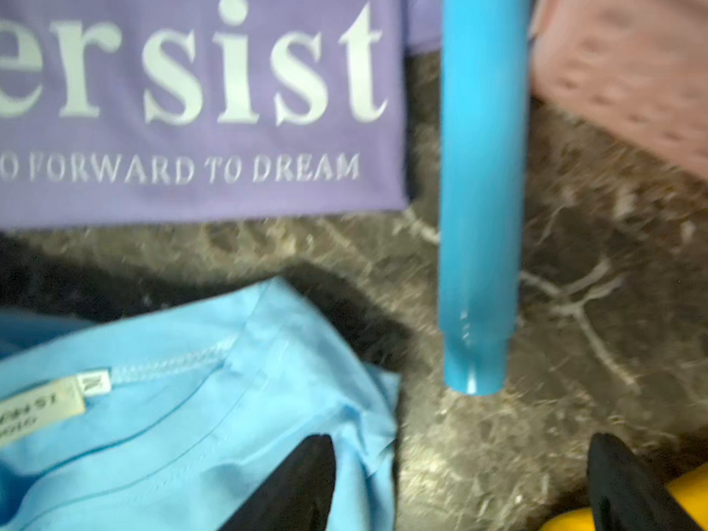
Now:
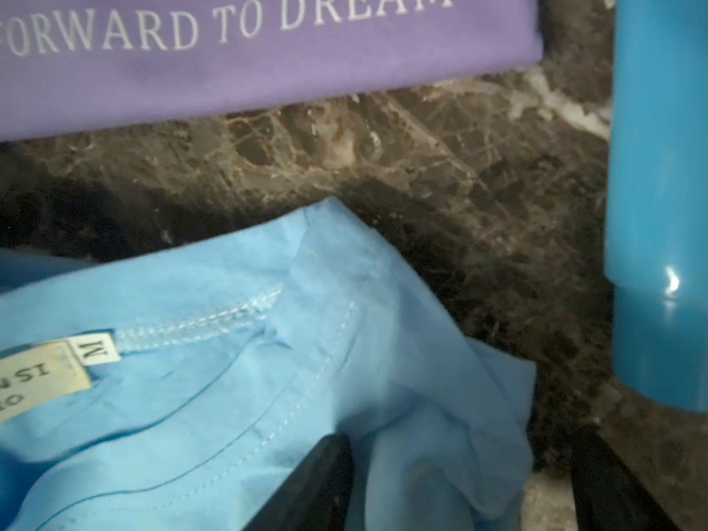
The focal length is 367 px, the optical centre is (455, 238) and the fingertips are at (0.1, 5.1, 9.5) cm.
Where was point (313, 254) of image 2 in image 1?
[263, 313]
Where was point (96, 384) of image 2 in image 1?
[88, 410]
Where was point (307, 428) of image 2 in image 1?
[250, 430]
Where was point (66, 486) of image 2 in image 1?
[50, 493]
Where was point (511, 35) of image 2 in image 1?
[389, 194]
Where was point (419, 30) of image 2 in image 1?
[339, 187]
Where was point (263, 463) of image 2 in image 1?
[219, 458]
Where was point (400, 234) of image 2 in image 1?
[323, 299]
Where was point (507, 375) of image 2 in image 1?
[389, 385]
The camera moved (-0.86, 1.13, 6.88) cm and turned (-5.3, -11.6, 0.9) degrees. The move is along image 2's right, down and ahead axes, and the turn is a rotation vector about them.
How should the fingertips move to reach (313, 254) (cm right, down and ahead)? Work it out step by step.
Match in image 1: (263, 313)
Lens distortion: small
Without the rotation = (263, 313) rotated by (5.3, 11.6, -0.9) degrees = (352, 276)
Disparity in x = 352 − 313 = 39 px
Pixels from centre = 352 − 455 = -103 px
Depth = (focal length × move right − pixels from centre × move ahead) / disparity = (367 × (-0.86) − (-103) × 6.88) / 39 = (-315.62 − (-708.64)) / 39 = 393.02 / 39 = 10.1 cm
Right of the camera = (x − centre x) × depth / focal length = (313 − 455) × 10.1 / 367 = -3.9 cm
Down from the camera = (y − centre y) × depth / focal length = (254 − 238) × 10.1 / 367 = 0.4 cm
Offset = (right, down, depth) − fingertips = (-3.9, 0.4, 10.1) − (0.1, 5.1, 9.5) = (-4.0, -4.7, 0.6) cm
Between the fingers? no
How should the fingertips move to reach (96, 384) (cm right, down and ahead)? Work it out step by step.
Match in image 1: (88, 410)
Lens distortion: small
Without the rotation = (88, 410) rotated by (5.3, 11.6, -0.9) degrees = (224, 352)
Disparity in x = 224 − 96 = 128 px
Pixels from centre = 224 − 455 = -231 px
Depth = (focal length × move right − pixels from centre × move ahead) / disparity = (367 × (-0.86) − (-231) × 6.88) / 128 = (-315.62 − (-1589.28)) / 128 = 1273.66 / 128 = 10.0 cm
Right of the camera ≈ -9.8 cm
Down from the camera ≈ 3.7 cm
Offset = (right, down, depth) − fingertips = (-9.8, 3.7, 10.0) − (0.1, 5.1, 9.5) = (-9.9, -1.4, 0.5) cm
Between the fingers? no
